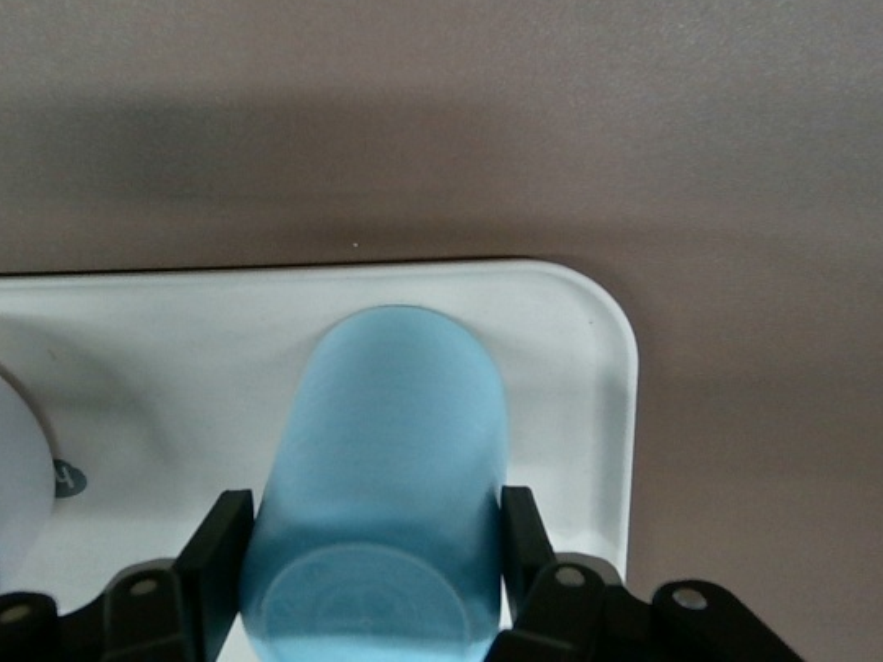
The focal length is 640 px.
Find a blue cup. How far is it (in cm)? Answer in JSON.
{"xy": [373, 556], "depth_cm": 12.1}
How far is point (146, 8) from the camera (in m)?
0.18
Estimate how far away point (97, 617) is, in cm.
11.1
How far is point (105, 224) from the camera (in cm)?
19.8
